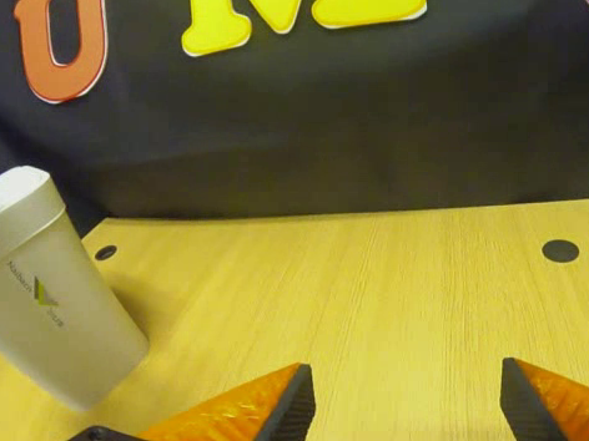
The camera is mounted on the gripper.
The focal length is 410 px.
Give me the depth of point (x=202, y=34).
52.0 centimetres.
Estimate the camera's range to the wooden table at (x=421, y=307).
45.4 centimetres.
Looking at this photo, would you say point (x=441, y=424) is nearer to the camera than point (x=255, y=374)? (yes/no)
Yes.
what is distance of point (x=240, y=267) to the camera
62.1 centimetres.
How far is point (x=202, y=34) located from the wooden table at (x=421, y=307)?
52.4 centimetres.
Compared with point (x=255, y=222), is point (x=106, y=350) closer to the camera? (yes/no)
Yes.
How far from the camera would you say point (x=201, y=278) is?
61.8 centimetres.
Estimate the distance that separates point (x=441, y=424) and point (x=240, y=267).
39.9 centimetres.
